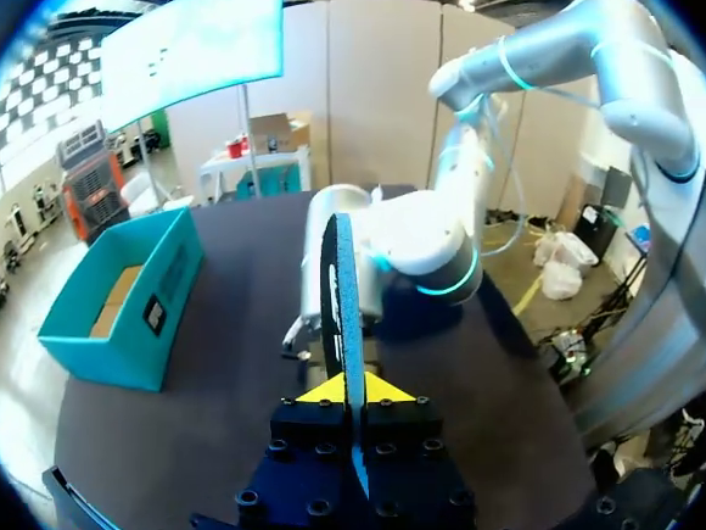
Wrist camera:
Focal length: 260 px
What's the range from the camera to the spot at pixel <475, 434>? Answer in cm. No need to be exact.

Around 26 centimeters

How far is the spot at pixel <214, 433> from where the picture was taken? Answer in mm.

Around 261 millimeters

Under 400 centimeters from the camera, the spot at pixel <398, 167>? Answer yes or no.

Yes

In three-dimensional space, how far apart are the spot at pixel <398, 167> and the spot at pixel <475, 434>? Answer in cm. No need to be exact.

Around 203 centimeters

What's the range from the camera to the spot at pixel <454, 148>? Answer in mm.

Around 375 millimeters

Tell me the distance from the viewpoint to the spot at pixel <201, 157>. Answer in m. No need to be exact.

Around 1.92 meters

